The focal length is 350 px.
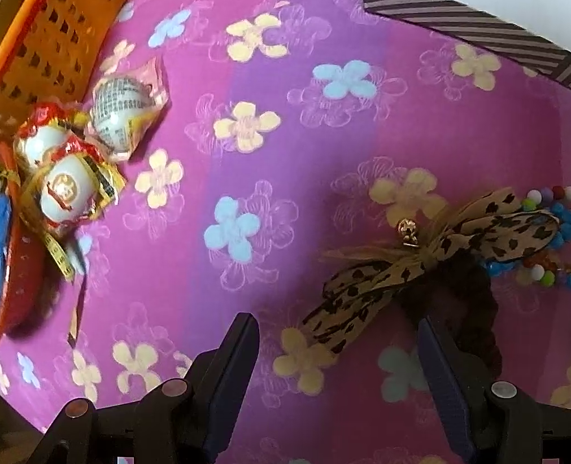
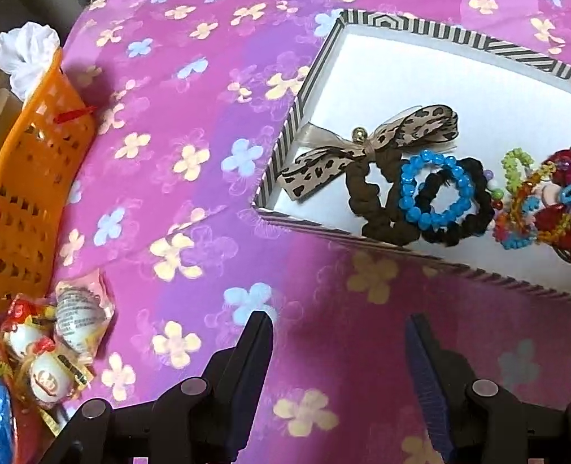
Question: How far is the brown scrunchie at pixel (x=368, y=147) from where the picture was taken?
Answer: Approx. 0.255m.

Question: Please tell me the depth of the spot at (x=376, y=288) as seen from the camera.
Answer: Approx. 0.243m.

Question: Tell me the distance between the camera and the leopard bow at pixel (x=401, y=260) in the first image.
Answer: Approx. 0.177m.

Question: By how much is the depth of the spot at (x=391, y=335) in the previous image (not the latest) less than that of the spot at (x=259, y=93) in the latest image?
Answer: 0.142m.

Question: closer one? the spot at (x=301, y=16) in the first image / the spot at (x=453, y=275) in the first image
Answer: The spot at (x=453, y=275) in the first image.

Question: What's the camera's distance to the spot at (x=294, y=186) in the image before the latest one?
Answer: Approx. 0.213m.

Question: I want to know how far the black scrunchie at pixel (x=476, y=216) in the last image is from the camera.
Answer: Approx. 0.222m.

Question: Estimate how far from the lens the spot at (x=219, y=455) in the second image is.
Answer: Approx. 0.066m.

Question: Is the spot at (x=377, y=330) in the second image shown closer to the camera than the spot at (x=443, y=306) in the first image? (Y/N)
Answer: N.

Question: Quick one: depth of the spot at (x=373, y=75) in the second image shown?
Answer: Approx. 0.298m.

